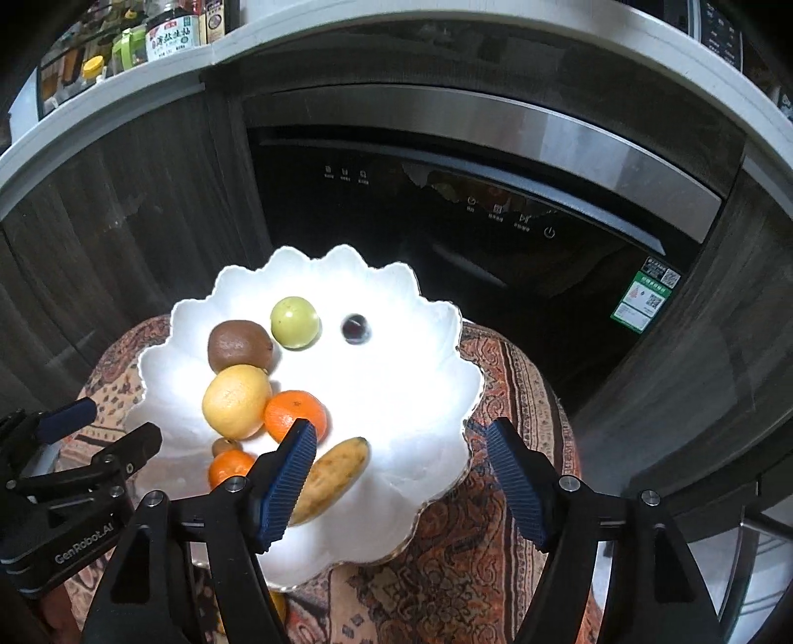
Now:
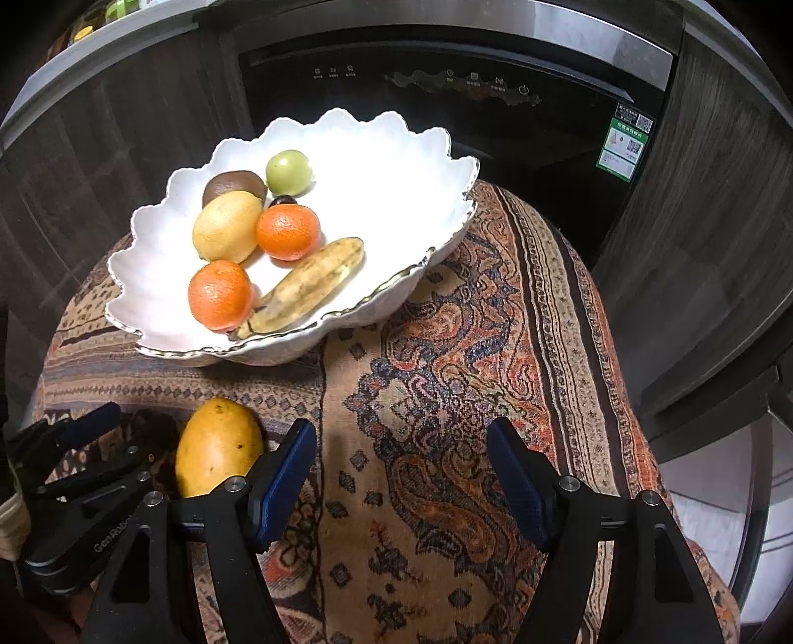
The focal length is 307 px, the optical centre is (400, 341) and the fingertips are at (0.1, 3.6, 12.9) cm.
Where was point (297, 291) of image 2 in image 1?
[309, 505]
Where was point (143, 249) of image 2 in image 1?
[154, 396]
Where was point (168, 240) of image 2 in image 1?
[176, 386]
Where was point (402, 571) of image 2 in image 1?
out of view
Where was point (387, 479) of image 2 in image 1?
[377, 633]
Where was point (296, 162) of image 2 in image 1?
[301, 314]
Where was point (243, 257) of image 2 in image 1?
[250, 433]
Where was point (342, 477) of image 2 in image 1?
[345, 629]
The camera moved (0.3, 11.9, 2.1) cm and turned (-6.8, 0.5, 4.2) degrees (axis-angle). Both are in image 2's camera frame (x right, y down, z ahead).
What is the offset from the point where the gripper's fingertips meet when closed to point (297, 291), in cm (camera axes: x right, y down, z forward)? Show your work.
Match in image 1: (309, 505)
Lens distortion: too large to triangulate
Depth by eye ≈ 16.7 cm
Right of the camera ≈ -5.8 cm
Down from the camera ≈ -2.8 cm
From the fingertips = (right, down, depth) − fingertips = (-5.8, -2.8, 16.7) − (0.1, 3.6, 12.9) = (-5.9, -6.4, 3.8) cm
Between the fingers? no
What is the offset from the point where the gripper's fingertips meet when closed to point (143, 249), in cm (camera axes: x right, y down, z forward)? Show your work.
Match in image 1: (154, 396)
Lens distortion: too large to triangulate
Depth by eye ≈ 17.8 cm
Right of the camera ≈ -21.2 cm
Down from the camera ≈ -7.6 cm
From the fingertips = (right, down, depth) − fingertips = (-21.2, -7.6, 17.8) − (0.1, 3.6, 12.9) = (-21.3, -11.2, 4.9) cm
Between the fingers? no
